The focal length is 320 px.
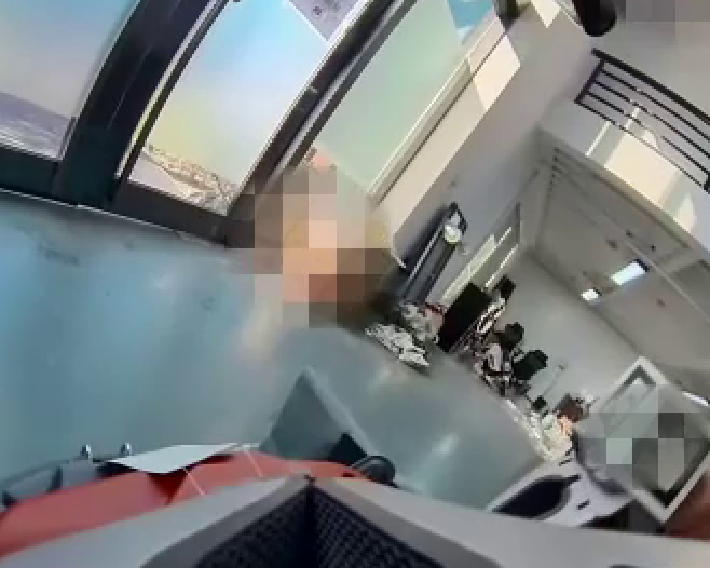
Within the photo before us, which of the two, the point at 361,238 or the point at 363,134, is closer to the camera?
the point at 361,238

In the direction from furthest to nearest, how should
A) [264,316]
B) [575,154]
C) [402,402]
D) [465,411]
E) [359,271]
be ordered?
[575,154], [465,411], [359,271], [402,402], [264,316]

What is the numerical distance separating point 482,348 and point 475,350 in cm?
12.3

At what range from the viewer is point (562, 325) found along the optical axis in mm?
5691

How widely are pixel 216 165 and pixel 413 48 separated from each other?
1319 mm

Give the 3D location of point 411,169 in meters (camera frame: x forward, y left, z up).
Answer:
(2.270, -0.397, 0.798)

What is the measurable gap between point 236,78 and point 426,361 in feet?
6.28

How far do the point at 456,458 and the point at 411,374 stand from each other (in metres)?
0.65

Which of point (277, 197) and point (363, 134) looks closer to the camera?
point (277, 197)

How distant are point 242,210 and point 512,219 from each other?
4.37 meters

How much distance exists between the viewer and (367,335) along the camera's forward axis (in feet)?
6.68

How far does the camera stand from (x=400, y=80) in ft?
6.03

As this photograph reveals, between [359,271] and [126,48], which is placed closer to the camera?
[126,48]

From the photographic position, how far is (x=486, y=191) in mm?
3001

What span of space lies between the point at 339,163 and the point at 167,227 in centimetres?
107.7

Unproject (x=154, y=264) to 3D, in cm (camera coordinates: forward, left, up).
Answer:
(105.2, 71.9, 8.6)

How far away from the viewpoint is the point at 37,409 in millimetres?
381

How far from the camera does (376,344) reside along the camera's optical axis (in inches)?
78.31

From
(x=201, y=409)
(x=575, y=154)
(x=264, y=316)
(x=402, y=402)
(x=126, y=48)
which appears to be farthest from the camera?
(x=575, y=154)

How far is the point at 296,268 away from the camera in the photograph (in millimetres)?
1773

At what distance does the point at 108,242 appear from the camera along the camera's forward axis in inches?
37.45

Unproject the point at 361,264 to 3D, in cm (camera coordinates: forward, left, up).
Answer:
(179.7, -3.6, 10.7)

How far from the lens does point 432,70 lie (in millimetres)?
1961
